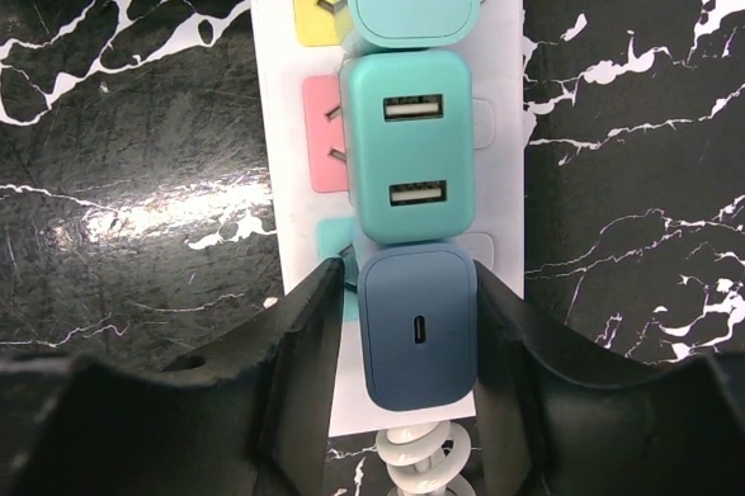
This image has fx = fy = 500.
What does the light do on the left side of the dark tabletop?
It makes a bright glare.
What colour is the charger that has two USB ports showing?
The charger with two USB ports is teal green.
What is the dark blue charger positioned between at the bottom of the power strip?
The dark blue charger is between the two black gripper fingers.
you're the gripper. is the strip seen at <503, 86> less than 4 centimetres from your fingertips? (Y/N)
N
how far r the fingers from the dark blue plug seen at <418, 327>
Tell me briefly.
Approximately 3 centimetres.
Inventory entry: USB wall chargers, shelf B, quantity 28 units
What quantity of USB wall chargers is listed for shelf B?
28 units
